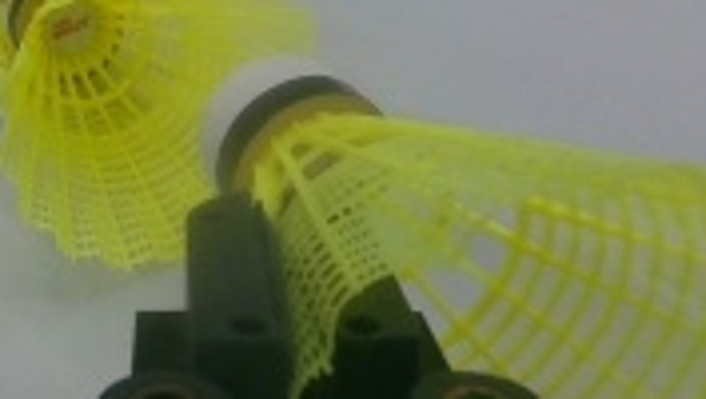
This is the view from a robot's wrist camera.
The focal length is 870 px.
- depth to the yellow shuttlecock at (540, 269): 5.3 inches
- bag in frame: No
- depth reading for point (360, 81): 8.5 inches
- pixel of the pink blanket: Not in frame
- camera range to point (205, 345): 3.0 inches
